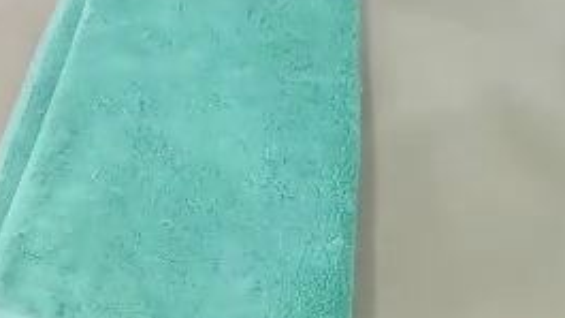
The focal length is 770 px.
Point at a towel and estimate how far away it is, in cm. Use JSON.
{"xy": [190, 135], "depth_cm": 39.3}
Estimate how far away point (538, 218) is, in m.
0.385
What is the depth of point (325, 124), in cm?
40.7
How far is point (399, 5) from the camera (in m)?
0.481
